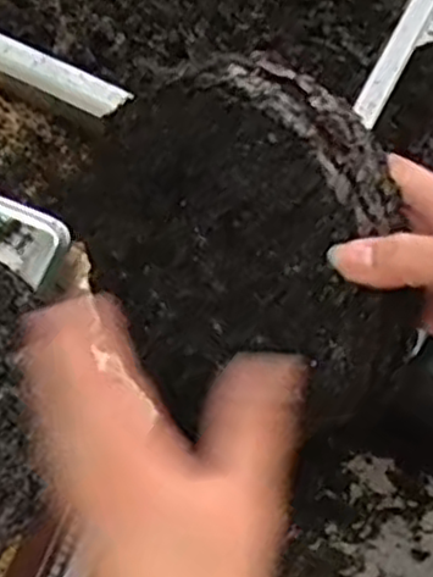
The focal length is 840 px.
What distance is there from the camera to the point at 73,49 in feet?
2.05

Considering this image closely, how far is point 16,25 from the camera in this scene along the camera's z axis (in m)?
0.62

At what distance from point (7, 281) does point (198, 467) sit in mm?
229

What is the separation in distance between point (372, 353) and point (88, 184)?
20.1cm

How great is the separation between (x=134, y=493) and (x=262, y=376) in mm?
71

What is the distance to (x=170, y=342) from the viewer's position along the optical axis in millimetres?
477

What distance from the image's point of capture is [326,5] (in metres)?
0.71

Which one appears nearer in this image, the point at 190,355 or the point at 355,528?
the point at 190,355

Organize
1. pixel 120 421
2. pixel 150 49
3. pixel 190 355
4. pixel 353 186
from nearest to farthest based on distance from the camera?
pixel 120 421
pixel 353 186
pixel 190 355
pixel 150 49

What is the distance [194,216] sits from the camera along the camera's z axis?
0.44 meters

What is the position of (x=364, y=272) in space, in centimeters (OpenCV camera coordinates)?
(6.3, -0.7, 36.1)

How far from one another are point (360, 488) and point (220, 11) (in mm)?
442

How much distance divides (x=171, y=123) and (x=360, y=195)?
0.361ft

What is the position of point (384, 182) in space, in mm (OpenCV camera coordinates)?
(77, -49, 390)

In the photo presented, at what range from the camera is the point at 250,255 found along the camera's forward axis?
1.375ft

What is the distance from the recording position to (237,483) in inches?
13.22

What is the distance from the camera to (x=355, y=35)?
70.1 centimetres

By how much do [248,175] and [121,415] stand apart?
13.4 centimetres

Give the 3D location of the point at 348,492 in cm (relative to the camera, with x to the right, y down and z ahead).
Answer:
(12.1, 18.8, 78.1)

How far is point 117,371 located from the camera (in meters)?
0.35

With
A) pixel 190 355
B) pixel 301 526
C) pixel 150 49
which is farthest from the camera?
pixel 301 526

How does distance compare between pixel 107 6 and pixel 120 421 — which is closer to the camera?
pixel 120 421

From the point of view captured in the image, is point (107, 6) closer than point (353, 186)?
No
